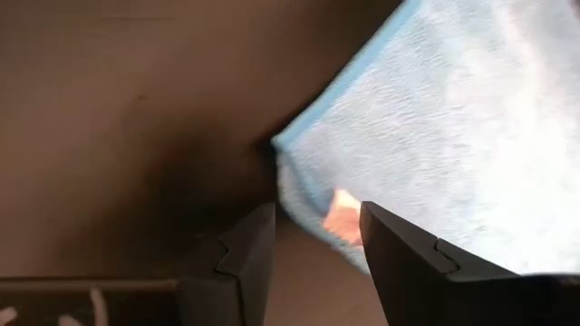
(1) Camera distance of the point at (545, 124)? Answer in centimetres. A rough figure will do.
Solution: 17 centimetres
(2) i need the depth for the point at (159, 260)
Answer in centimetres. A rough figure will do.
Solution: 10 centimetres
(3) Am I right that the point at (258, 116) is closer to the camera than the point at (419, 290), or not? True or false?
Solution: false
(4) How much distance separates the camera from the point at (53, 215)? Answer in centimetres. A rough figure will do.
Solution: 9 centimetres
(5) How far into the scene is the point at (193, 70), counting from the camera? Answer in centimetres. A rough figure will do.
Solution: 10 centimetres
